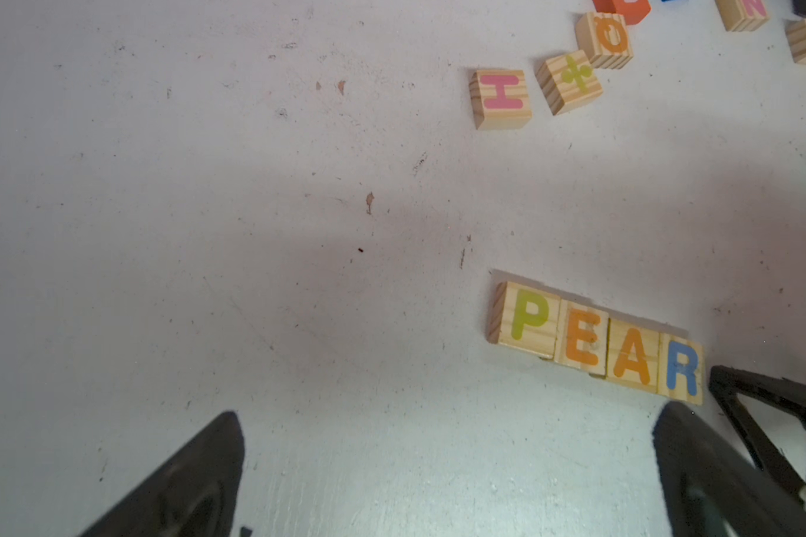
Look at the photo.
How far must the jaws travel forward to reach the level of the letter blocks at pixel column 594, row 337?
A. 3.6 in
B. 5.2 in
A. 3.6 in
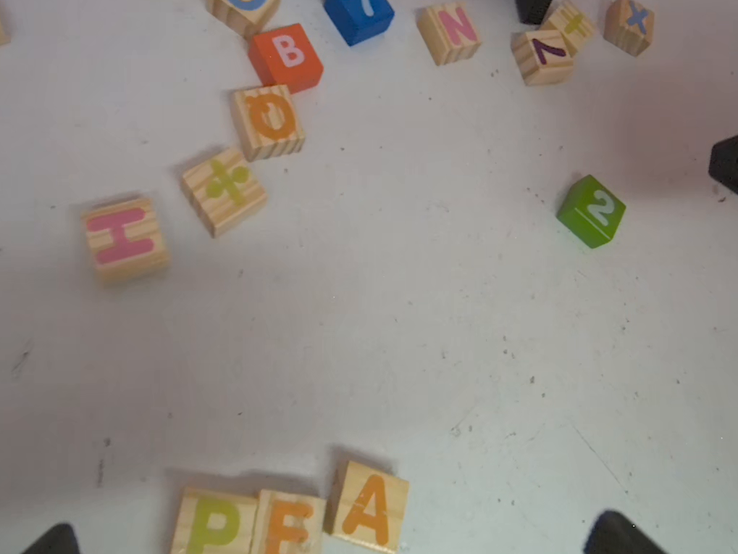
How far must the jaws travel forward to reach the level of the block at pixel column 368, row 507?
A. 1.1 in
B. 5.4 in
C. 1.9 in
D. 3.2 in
D. 3.2 in
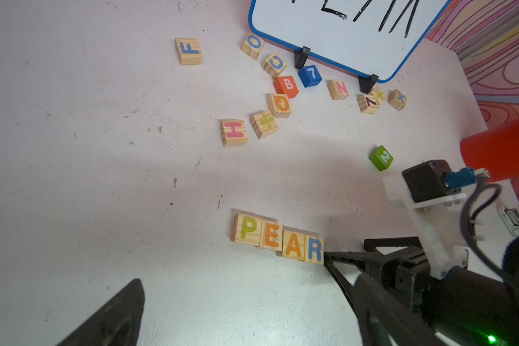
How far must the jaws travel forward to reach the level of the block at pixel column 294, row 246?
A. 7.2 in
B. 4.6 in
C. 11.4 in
B. 4.6 in
